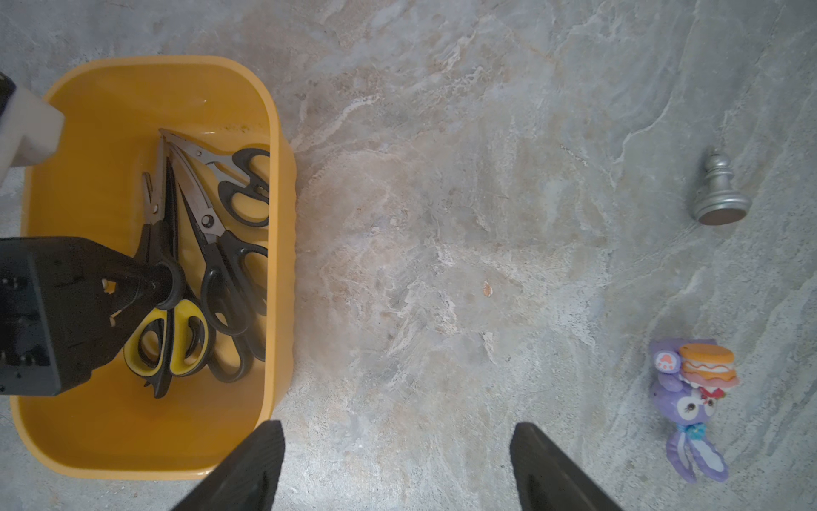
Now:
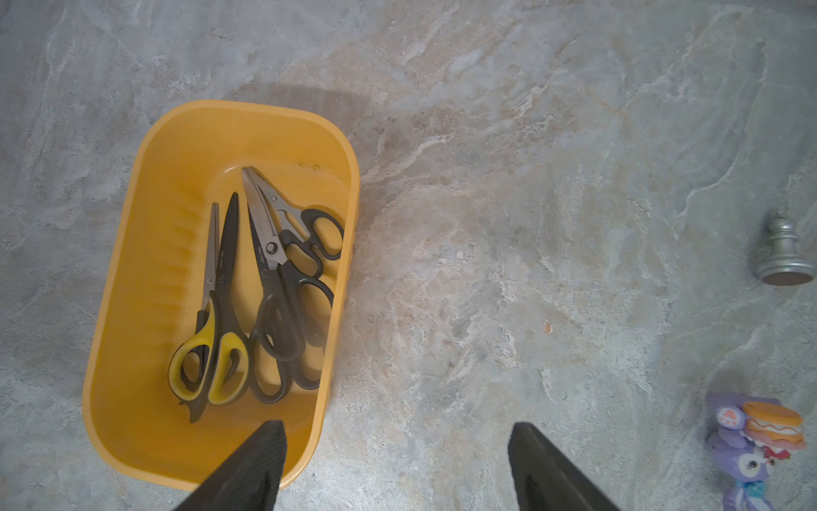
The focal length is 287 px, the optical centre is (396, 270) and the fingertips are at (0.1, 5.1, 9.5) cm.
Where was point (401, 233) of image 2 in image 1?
[331, 204]
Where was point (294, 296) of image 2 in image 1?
[237, 267]
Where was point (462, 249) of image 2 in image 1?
[395, 215]
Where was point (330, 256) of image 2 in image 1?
[260, 223]
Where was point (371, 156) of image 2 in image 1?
[294, 124]
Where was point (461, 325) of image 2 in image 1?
[399, 294]
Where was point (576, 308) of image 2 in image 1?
[515, 267]
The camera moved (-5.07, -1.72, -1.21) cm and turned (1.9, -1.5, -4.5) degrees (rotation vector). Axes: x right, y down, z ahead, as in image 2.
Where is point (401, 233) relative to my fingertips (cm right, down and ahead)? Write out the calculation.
Same point in image 1: (331, 204)
Lens distortion: small
Without the rotation = (331, 204) rotated by (-1.9, 1.5, 4.5) degrees = (344, 210)
Shift in x = 344 − 401 = -57 px
Pixels from centre = 344 − 396 = -52 px
Depth = (focal length × move right − pixels from centre × move ahead) ÷ shift = (287 × (-5.07) − (-52) × (-1.21)) ÷ (-57) = (-1455.09 − 62.92) ÷ (-57) = -1518.01 ÷ (-57) = 26.6 cm
Right of the camera ≈ 0.5 cm
Down from the camera ≈ -3.2 cm
From the fingertips = (right, down, depth) − fingertips = (0.5, -3.2, 26.6) − (0.1, 5.1, 9.5) = (0.4, -8.3, 17.1) cm
Between the fingers? no
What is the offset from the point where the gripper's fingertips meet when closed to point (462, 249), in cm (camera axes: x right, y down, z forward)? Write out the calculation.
Same point in image 1: (395, 215)
Lens distortion: small
Without the rotation = (395, 215) rotated by (-1.9, 1.5, 4.5) degrees = (406, 225)
Shift in x = 406 − 462 = -56 px
Pixels from centre = 406 − 396 = 10 px
Depth = (focal length × move right − pixels from centre × move ahead) ÷ shift = (287 × (-5.07) − 10 × (-1.21)) ÷ (-56) = (-1455.09 − (-12.1)) ÷ (-56) = -1442.99 ÷ (-56) = 25.8 cm
Right of the camera = (x − centre x) × depth ÷ focal length = (462 − 396) × 25.8 ÷ 287 = 5.9 cm
Down from the camera = (y − centre y) × depth ÷ focal length = (249 − 270) × 25.8 ÷ 287 = -1.9 cm
From the fingertips = (right, down, depth) − fingertips = (5.9, -1.9, 25.8) − (0.1, 5.1, 9.5) = (5.8, -7.0, 16.3) cm
Between the fingers? no
